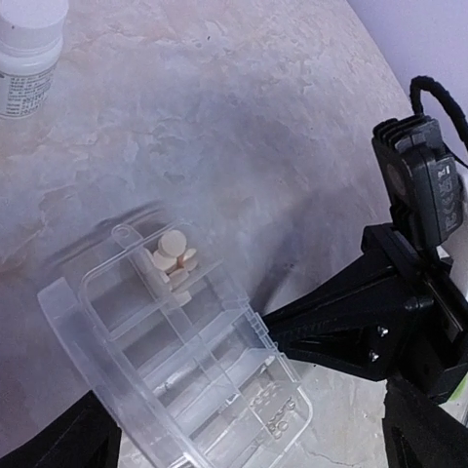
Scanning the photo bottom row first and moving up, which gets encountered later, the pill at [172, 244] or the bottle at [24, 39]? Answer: the bottle
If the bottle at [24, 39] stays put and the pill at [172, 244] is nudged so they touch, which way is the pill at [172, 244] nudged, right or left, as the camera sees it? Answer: left
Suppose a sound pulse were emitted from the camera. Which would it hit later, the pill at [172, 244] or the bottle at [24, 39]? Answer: the pill
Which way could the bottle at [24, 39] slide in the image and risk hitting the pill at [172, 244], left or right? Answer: right
